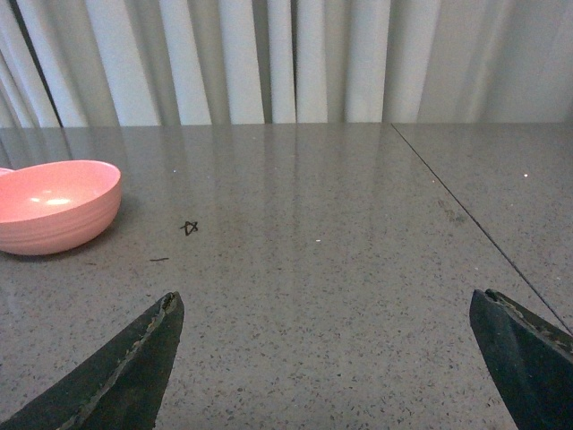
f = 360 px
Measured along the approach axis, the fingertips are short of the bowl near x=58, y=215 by 17.8 cm.
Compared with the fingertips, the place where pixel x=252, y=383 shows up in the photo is lower.
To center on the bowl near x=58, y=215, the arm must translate left.
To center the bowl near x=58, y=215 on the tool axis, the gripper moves 19.7 cm left and 7.4 cm down.
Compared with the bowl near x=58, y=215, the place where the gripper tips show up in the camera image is lower.
